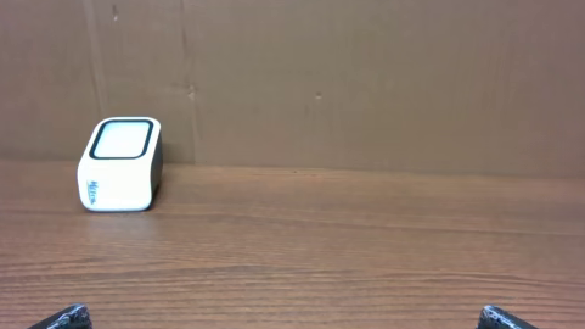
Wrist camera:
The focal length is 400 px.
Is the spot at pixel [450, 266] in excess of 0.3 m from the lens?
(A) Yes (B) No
(A)
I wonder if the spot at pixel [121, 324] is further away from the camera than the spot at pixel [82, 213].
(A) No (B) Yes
(A)
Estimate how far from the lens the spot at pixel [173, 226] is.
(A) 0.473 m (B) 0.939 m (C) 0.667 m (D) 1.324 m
(A)
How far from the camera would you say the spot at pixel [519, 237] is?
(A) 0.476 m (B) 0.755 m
(A)
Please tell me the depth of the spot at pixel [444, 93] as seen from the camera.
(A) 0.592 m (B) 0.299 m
(A)
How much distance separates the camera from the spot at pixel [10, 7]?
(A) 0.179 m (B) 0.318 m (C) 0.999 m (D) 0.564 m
(D)
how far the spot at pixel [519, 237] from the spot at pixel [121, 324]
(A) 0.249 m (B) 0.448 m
(B)
